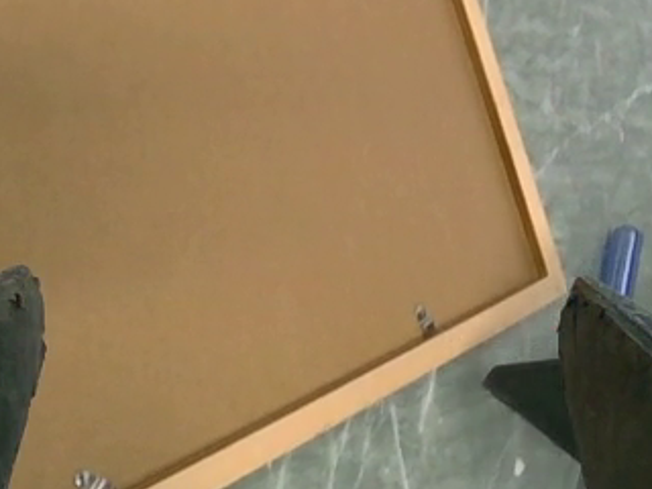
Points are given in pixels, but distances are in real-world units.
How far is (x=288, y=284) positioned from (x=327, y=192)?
5.5 centimetres

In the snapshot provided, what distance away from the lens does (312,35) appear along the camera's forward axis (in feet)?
1.504

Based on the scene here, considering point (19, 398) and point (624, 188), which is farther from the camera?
point (624, 188)

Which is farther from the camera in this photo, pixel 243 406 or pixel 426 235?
pixel 426 235

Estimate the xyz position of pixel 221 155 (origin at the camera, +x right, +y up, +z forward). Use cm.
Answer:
(-4.9, 4.2, 41.1)

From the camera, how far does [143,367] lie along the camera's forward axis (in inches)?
14.53

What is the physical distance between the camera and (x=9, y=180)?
346 mm

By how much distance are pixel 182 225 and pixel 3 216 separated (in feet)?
0.262

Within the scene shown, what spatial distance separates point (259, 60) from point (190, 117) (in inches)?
2.11

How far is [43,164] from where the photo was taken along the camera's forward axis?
1.168 feet

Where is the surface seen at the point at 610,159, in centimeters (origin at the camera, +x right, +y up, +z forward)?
(20.3, 6.1, 62.2)

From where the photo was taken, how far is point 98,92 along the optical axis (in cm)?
37.6

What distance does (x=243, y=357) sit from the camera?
1.315 ft

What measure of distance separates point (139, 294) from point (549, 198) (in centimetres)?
30.1

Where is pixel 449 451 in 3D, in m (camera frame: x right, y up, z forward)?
(0.066, -0.110, 0.477)

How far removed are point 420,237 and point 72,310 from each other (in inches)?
8.01

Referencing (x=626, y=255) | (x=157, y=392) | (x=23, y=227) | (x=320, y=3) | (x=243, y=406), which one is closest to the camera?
(x=23, y=227)

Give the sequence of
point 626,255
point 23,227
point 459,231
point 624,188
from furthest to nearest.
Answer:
point 624,188, point 626,255, point 459,231, point 23,227

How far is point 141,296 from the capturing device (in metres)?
0.375

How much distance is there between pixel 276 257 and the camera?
421mm

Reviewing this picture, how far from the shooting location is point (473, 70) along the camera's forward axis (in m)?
0.537

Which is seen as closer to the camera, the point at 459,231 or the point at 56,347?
the point at 56,347

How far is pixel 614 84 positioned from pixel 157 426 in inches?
17.31
